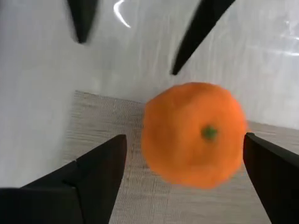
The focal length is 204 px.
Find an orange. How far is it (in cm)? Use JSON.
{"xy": [193, 133], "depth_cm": 12.1}
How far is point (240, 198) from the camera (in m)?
0.173
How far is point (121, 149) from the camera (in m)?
0.094
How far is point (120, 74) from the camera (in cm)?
17.1
